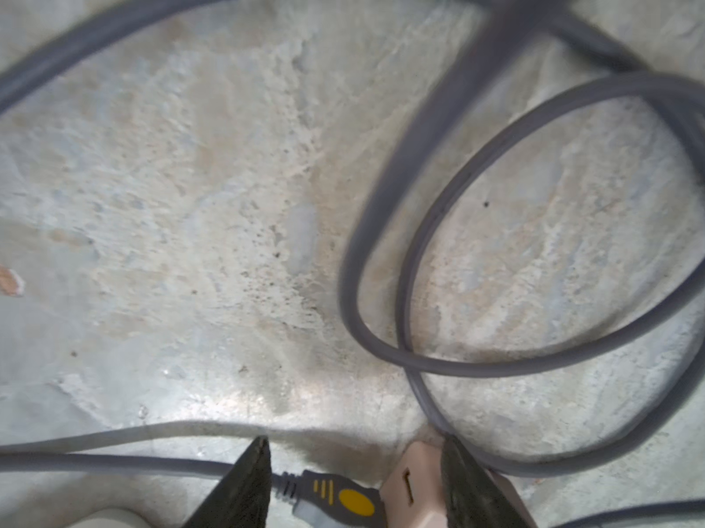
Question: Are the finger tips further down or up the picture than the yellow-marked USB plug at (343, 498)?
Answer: up

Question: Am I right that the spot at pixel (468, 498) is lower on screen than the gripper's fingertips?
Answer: yes

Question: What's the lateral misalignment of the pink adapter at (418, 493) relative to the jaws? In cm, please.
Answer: 2.1 centimeters right

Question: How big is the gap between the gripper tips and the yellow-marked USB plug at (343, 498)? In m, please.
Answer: 0.020 meters

